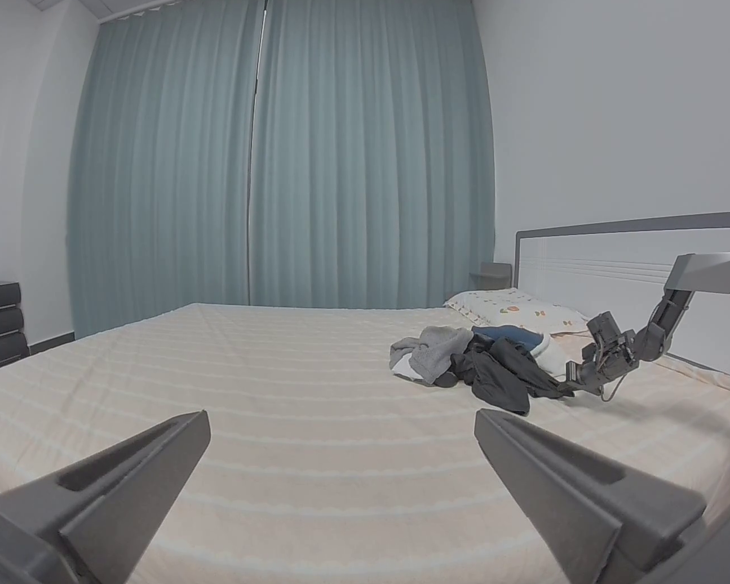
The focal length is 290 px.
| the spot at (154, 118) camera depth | 160.4 centimetres |
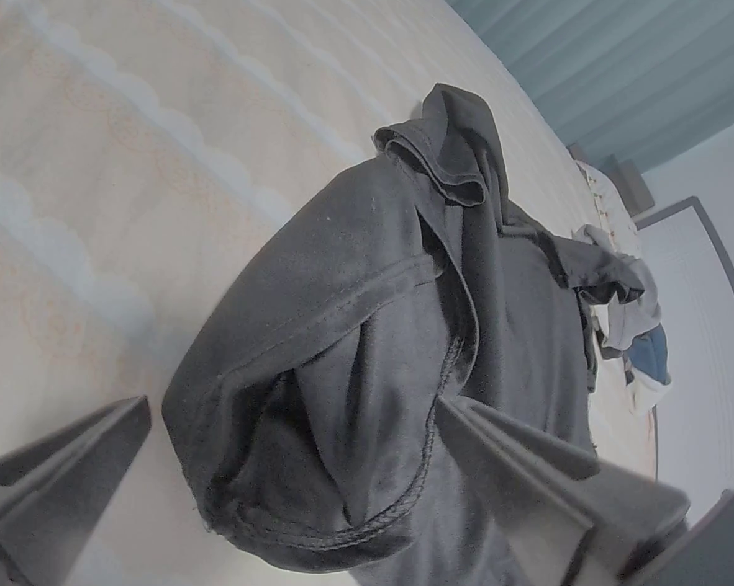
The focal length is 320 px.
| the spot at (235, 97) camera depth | 13.5 centimetres |
